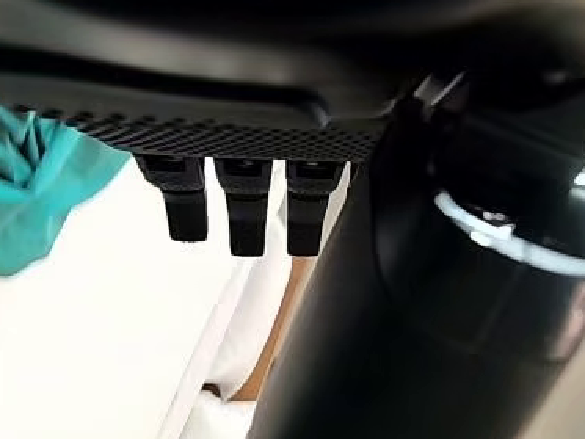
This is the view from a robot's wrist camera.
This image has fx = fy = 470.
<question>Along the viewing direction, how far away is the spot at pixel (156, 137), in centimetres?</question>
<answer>8 cm</answer>
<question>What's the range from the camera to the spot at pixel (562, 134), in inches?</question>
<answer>2 in</answer>
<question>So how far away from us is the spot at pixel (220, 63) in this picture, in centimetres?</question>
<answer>5 cm</answer>
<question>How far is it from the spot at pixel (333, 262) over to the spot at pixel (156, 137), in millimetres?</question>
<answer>38 mm</answer>
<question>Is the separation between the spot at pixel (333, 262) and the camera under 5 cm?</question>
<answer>No</answer>
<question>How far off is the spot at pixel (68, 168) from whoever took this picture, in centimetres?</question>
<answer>26 cm</answer>
